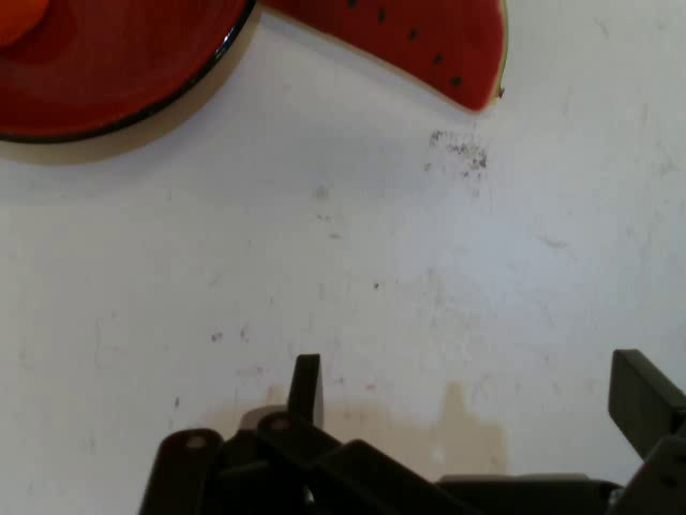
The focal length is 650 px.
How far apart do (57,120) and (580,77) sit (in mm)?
296

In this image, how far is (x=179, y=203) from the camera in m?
0.38

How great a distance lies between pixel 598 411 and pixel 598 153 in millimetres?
140

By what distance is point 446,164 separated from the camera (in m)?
0.37

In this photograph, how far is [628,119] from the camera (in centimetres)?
36.1

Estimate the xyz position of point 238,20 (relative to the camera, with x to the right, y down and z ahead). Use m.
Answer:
(-0.056, -0.125, 0.346)

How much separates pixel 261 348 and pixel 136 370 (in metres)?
0.07

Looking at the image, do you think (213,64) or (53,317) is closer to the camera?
(213,64)

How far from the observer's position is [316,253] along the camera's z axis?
1.205 ft

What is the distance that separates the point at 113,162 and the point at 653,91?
12.14 inches

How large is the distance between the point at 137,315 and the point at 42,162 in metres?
0.11

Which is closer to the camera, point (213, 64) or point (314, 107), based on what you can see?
point (213, 64)

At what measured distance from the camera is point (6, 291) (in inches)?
14.91

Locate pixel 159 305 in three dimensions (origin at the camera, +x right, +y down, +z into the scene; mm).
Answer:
(-105, 28, 371)

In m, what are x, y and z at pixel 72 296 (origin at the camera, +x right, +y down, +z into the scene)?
(-0.156, 0.023, 0.375)

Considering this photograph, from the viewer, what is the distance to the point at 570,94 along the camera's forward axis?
365mm

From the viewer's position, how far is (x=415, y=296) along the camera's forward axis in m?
0.36

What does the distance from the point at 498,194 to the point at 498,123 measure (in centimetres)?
4.0

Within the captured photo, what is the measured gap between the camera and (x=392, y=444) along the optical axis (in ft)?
1.16

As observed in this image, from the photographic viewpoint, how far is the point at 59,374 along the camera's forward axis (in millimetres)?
371
